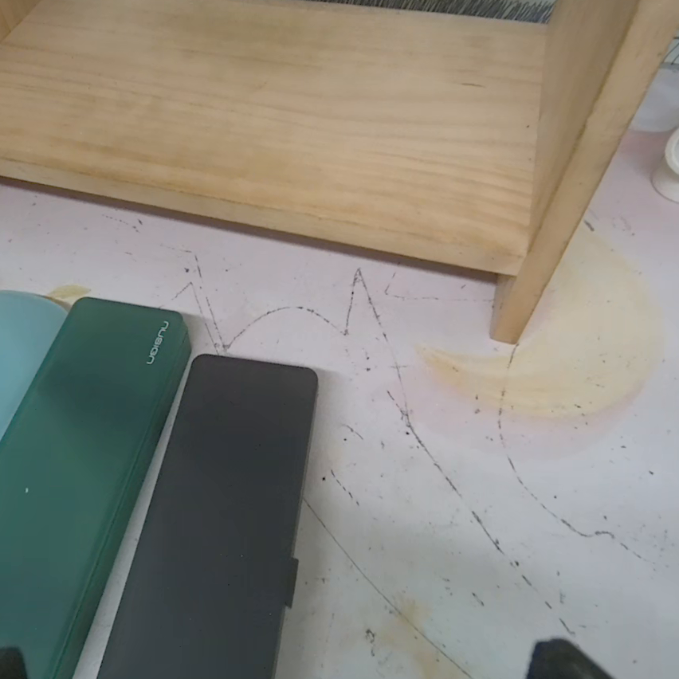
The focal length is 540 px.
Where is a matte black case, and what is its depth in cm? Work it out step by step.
Pixel: (210, 546)
Edges: (121, 600), (282, 629)
Apparent span = √((282 − 121)² + (629 − 600)²) = 164 px
True span ≈ 6.8 cm
Distance = focal length × true span ÷ apparent span = 540 × 6.8 ÷ 164 = 22.4 cm
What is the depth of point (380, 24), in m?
0.368
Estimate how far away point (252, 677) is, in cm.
20.9
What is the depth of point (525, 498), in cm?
26.1
